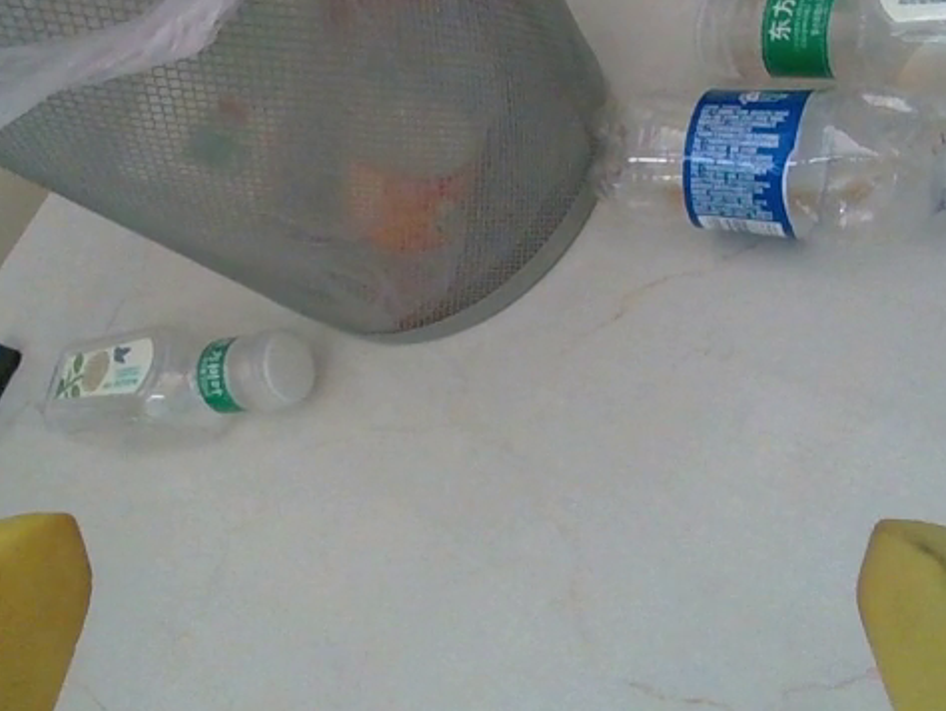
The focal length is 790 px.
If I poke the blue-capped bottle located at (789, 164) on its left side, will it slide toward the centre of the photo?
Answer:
no
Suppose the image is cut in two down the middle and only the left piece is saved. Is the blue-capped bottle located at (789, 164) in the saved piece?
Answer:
no
